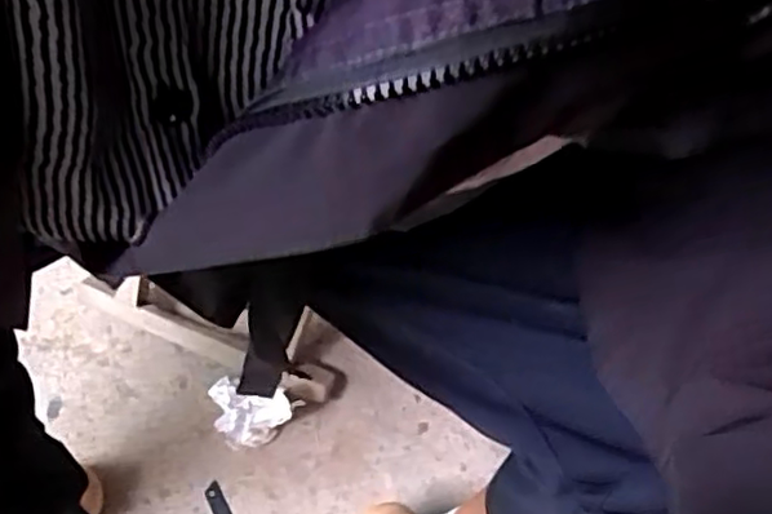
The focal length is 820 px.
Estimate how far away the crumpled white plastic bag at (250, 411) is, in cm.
82.7
